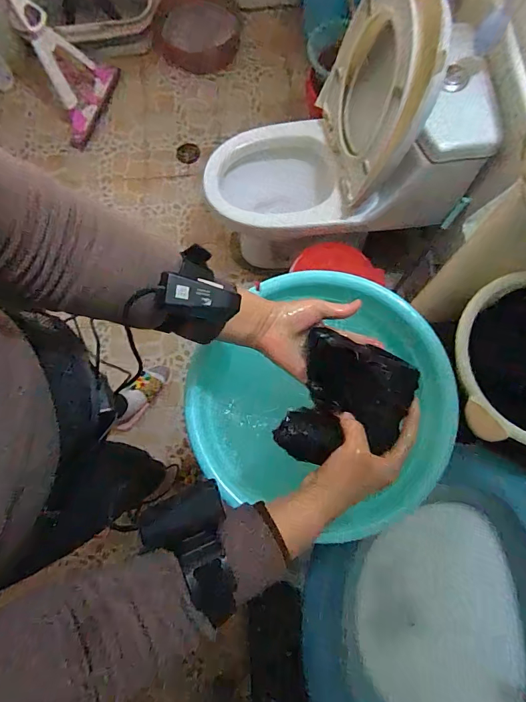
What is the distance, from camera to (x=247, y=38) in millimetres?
1504

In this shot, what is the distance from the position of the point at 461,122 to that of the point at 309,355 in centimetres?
69.6

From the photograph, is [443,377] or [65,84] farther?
[65,84]

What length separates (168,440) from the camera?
4.112ft

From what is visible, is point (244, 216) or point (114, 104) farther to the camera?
point (114, 104)

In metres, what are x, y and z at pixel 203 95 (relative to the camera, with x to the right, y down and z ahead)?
(-0.224, -0.961, 1.533)

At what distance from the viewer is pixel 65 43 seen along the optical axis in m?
1.407

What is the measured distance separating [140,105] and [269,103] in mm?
488

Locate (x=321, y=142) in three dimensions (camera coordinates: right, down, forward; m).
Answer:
(0.161, -0.567, 1.104)

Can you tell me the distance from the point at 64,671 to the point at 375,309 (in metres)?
0.485

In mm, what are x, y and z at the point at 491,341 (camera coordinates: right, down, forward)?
(338, -13, 590)

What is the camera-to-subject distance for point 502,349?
58.2 centimetres

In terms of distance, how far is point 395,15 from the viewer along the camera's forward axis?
2.614 ft

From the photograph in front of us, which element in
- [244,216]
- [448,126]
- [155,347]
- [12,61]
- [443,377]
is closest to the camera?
[443,377]

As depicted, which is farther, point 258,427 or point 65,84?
point 65,84

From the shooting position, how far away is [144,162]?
4.916 feet

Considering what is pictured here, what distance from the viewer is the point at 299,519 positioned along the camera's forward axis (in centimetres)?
36.3

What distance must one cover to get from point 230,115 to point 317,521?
1.551 m

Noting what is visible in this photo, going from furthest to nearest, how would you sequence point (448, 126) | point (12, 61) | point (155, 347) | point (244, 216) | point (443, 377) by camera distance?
1. point (12, 61)
2. point (155, 347)
3. point (244, 216)
4. point (448, 126)
5. point (443, 377)

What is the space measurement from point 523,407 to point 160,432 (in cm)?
100.8

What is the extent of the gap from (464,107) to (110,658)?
3.436ft

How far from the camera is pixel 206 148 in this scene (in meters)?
1.498

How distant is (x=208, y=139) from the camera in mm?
1508
